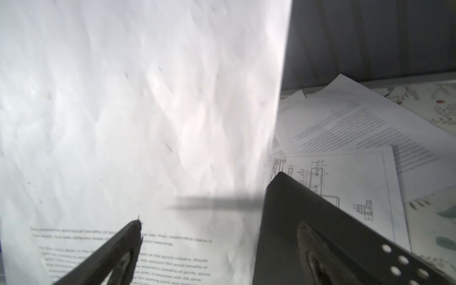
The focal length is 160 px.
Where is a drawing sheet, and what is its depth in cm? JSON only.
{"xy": [352, 177], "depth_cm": 26.7}
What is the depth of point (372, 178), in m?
0.25
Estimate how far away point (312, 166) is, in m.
0.32
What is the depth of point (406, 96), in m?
0.29
